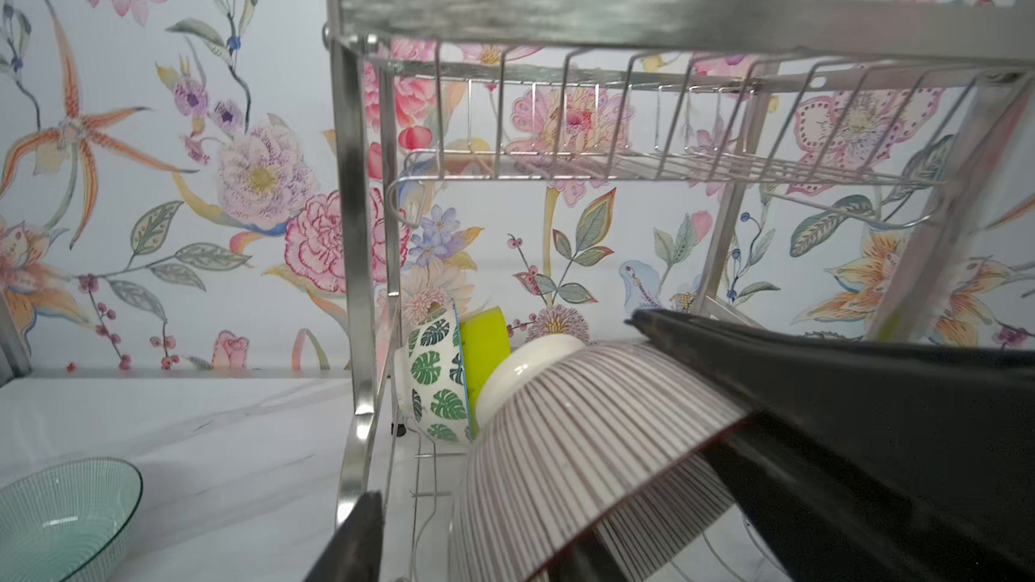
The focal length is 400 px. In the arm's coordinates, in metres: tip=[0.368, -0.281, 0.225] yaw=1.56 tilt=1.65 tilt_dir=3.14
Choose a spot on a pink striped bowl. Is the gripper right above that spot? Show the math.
Pink striped bowl: at (579, 437)
Spot straight below the gripper: (460, 522)
Gap right in the picture ≈ 0.023 m
Gap up in the picture ≈ -0.001 m
Picture right, in the arm's axes = (cos(yaw), sin(yaw)) = (cos(1.56), sin(1.56)) = (0.011, 1.000)
Picture up, in the arm's axes = (-sin(yaw), cos(yaw)) = (-1.000, 0.011)
Move = gap right · picture right + gap up · picture up = 0.023 · (0.011, 1.000) + (-0.001) · (-1.000, 0.011) = (0.001, 0.023) m
Goal = tip + move = (0.368, -0.281) + (0.001, 0.023) = (0.369, -0.258) m
Distance to move = √(0.001² + 0.023²) = 0.023 m
Lined up (within 0.02 m)? 0.023 ≥ 0.02, so no
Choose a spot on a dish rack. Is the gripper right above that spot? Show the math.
Dish rack: at (579, 8)
Spot straight below the gripper: (460, 522)
Gap right in the picture ≈ 0.025 m
Gap up in the picture ≈ 0.053 m
Picture right, in the arm's axes = (cos(yaw), sin(yaw)) = (cos(1.56), sin(1.56)) = (0.011, 1.000)
Picture up, in the arm's axes = (-sin(yaw), cos(yaw)) = (-1.000, 0.011)
Move = gap right · picture right + gap up · picture up = 0.025 · (0.011, 1.000) + 0.053 · (-1.000, 0.011) = (-0.053, 0.026) m
Goal = tip + move = (0.368, -0.281) + (-0.053, 0.026) = (0.315, -0.255) m
Distance to move = √((-0.053)² + 0.026²) = 0.059 m
Lined up (within 0.02 m)? 0.059 ≥ 0.02, so no
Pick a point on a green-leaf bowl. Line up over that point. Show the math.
Green-leaf bowl: at (433, 387)
Spot straight below the gripper: (460, 522)
Gap right in the picture ≈ -0.017 m
Gap up in the picture ≈ 0.184 m
Picture right, in the arm's axes = (cos(yaw), sin(yaw)) = (cos(1.56), sin(1.56)) = (0.011, 1.000)
Picture up, in the arm's axes = (-sin(yaw), cos(yaw)) = (-1.000, 0.011)
Move = gap right · picture right + gap up · picture up = -0.017 · (0.011, 1.000) + 0.184 · (-1.000, 0.011) = (-0.184, -0.015) m
Goal = tip + move = (0.368, -0.281) + (-0.184, -0.015) = (0.184, -0.296) m
Distance to move = √((-0.184)² + (-0.015)²) = 0.185 m
Lined up before moving (within 0.02 m)? 0.185 ≥ 0.02, so no
